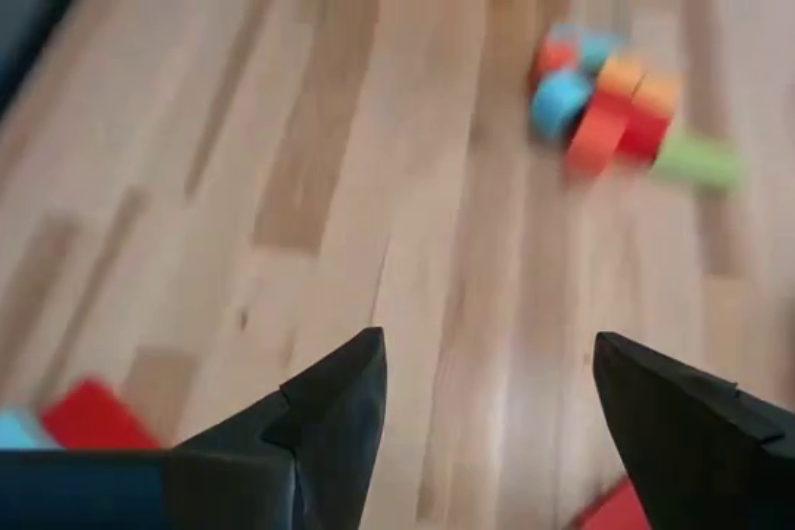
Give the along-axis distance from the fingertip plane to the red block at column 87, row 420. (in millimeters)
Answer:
116
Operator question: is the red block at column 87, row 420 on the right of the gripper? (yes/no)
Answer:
No
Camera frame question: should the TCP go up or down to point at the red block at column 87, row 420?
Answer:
down
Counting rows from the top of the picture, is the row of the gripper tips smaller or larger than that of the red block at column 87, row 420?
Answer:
Smaller
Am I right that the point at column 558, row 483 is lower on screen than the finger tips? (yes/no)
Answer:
Yes
